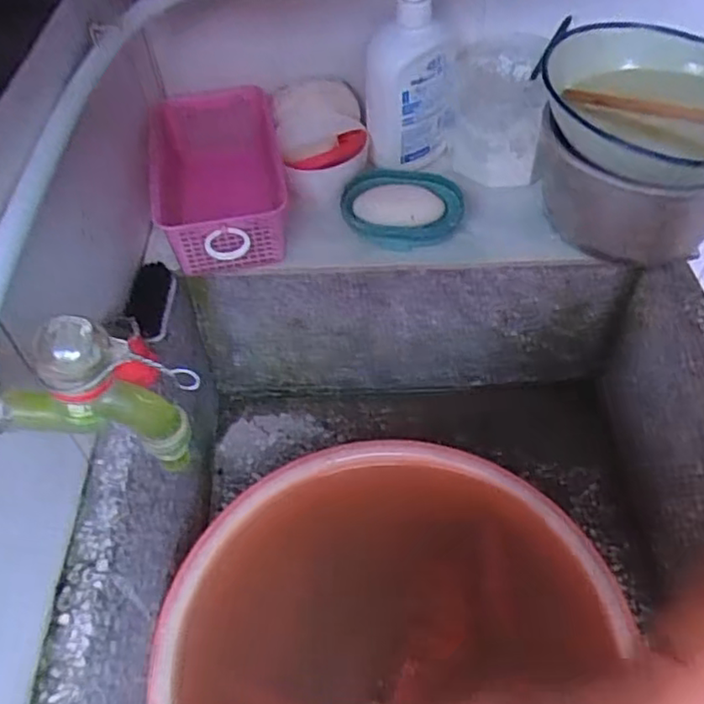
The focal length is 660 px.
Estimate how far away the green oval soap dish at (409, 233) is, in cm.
61.0
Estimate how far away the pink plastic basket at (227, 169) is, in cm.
61.4
